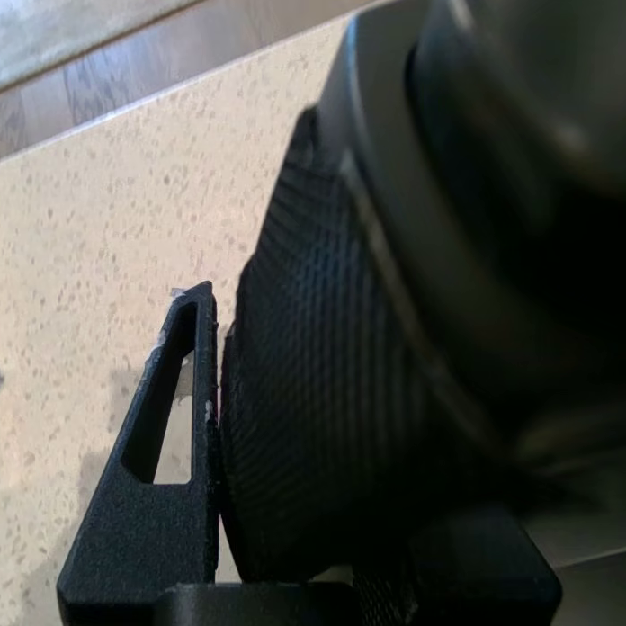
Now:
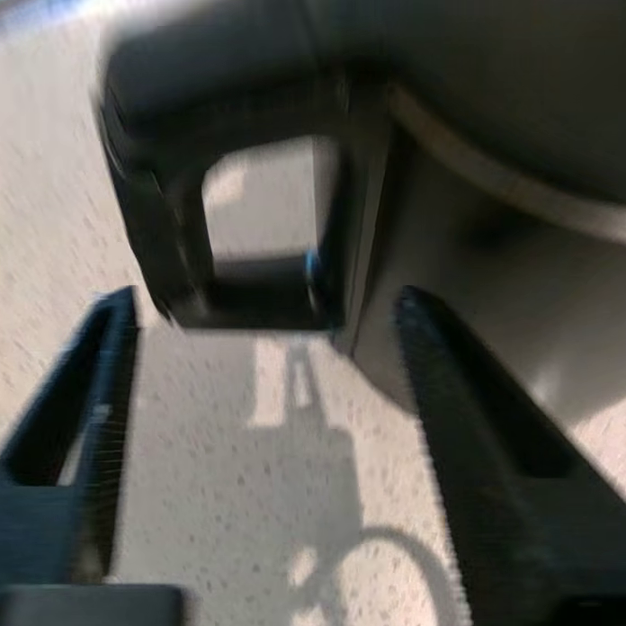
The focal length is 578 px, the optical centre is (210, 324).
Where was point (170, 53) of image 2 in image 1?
moved
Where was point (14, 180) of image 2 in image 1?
[35, 331]
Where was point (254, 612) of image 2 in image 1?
out of view
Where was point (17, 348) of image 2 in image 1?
[40, 555]
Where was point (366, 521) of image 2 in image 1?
out of view
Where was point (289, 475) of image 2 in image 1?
out of view
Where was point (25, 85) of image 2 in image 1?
[46, 215]
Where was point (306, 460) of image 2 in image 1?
out of view
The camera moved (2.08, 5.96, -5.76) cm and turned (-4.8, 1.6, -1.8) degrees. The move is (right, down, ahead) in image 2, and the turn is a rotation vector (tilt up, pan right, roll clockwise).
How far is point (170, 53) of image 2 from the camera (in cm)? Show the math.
Same point in image 1: it moved, so can't triangulate
Estimated depth ≈ 9.4 cm
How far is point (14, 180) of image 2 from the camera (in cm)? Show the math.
Same point in image 1: (35, 331)
Lens distortion: small
Without the rotation = (35, 331) rotated by (4.8, -1.6, 1.8) degrees = (17, 277)
Parallax in y = 277 − 180 = 97 px
Pixels from centre = 277 − 324 = -47 px
Depth = (focal length × move down − pixels from centre × move ahead) ÷ parallax = (578 × 5.96 − (-47) × (-5.76)) ÷ 97 = (3444.88 − 270.72) ÷ 97 = 3174.16 ÷ 97 = 32.7 cm
